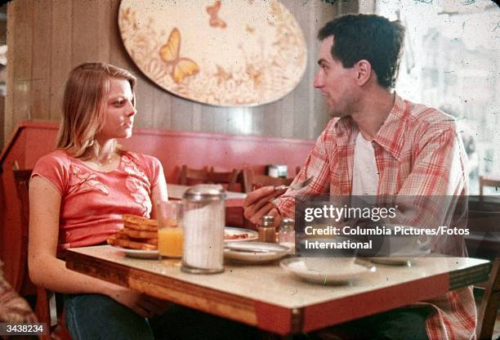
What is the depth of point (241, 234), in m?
1.302
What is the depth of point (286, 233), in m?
1.216
